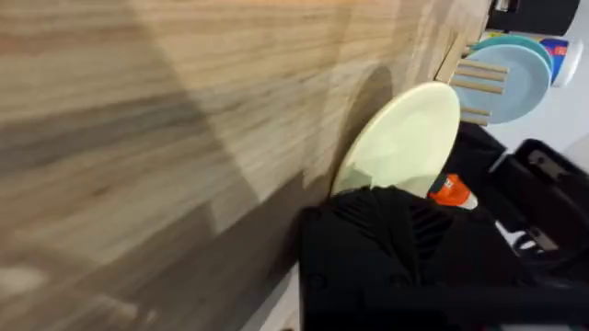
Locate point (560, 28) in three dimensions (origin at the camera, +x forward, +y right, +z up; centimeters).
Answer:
(127.5, 102.4, 53.6)

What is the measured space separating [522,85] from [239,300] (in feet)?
1.489

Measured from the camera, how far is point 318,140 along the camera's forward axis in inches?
5.92

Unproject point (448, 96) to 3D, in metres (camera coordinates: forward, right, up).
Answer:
(0.192, 0.090, 0.042)

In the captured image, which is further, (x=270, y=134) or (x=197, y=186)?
(x=270, y=134)

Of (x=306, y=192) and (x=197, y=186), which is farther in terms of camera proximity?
(x=306, y=192)

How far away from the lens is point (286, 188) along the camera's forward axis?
0.449 ft

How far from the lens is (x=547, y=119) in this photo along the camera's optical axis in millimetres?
2100

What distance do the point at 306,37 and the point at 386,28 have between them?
0.092m

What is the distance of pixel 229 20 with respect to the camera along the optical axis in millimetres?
81

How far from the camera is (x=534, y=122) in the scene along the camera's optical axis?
2.145 m

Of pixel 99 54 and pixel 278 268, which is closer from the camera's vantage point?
pixel 99 54

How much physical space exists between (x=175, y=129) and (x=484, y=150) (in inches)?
10.67

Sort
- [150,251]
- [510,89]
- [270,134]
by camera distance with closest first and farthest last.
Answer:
[150,251]
[270,134]
[510,89]

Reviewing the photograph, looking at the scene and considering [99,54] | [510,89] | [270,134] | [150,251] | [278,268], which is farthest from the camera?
[510,89]

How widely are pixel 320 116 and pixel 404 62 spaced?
136 millimetres

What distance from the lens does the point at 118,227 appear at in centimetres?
7.1

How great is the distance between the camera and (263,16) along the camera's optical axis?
3.58 inches

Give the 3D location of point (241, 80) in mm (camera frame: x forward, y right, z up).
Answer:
(91, -14, 24)

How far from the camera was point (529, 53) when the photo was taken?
394mm

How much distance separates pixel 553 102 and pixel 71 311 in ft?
8.576

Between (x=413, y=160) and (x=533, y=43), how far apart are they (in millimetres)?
330

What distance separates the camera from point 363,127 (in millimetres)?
184
